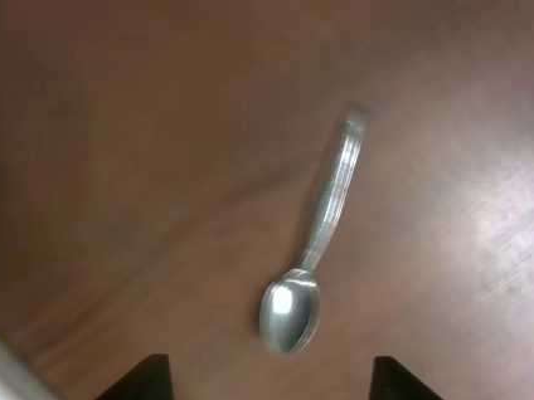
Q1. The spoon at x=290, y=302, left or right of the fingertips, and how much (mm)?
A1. Right: 13 mm

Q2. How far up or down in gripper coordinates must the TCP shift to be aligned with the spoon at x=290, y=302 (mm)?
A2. Down: 63 mm

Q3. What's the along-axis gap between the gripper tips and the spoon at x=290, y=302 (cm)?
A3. About 11.7 cm

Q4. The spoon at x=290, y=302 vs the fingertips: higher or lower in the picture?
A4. Higher

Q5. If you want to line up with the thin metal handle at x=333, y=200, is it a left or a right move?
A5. Right

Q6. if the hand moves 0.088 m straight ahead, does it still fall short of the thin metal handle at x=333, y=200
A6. Yes

